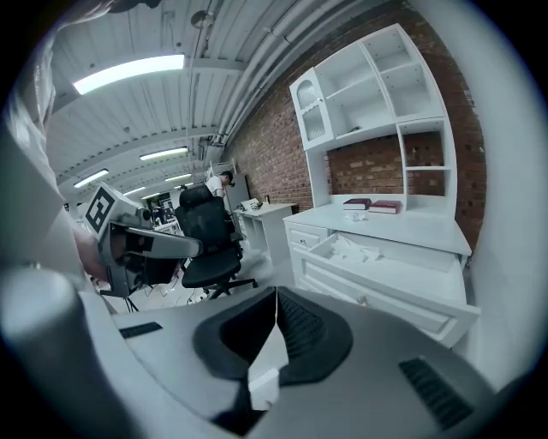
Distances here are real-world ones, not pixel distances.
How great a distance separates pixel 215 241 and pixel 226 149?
3.48 m

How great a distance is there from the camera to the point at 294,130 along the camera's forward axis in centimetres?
139.7

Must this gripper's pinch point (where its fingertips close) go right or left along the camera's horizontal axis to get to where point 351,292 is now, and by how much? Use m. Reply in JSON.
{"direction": "right", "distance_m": 0.234}

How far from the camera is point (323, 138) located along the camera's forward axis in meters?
0.83

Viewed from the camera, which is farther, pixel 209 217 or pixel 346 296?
pixel 209 217

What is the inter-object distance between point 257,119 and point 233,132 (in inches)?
48.00

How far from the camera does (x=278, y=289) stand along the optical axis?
0.10m

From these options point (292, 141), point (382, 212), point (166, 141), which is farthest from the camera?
point (166, 141)

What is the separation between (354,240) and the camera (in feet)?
1.88

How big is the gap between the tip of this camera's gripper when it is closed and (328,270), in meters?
0.36

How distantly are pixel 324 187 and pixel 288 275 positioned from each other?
1.07 meters

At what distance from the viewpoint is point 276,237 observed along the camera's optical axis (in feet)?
5.54

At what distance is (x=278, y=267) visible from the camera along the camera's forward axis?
168.5 cm

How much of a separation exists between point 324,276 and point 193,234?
1282 mm

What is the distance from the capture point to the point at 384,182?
832 millimetres

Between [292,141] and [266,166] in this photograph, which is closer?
[292,141]

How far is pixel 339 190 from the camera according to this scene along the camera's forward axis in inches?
47.16

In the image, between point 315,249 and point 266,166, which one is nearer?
point 315,249

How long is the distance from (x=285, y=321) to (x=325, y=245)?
1.860 feet

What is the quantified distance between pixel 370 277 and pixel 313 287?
0.832 feet

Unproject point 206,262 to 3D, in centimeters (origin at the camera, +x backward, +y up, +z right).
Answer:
(-110.7, -38.6, -64.9)

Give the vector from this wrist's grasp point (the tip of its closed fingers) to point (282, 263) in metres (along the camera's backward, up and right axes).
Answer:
(-1.653, -0.532, 0.094)

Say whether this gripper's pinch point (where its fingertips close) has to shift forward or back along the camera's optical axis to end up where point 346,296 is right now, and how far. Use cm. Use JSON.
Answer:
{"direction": "forward", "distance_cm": 24.2}

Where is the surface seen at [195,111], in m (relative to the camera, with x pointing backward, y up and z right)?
(-1.879, 2.215, -1.605)

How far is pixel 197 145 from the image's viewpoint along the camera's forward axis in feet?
10.97

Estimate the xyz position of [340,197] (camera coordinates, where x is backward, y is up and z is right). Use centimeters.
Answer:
(-114.2, 22.7, 60.9)

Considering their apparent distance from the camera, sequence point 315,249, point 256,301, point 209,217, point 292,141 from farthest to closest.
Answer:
point 292,141 > point 209,217 > point 315,249 > point 256,301
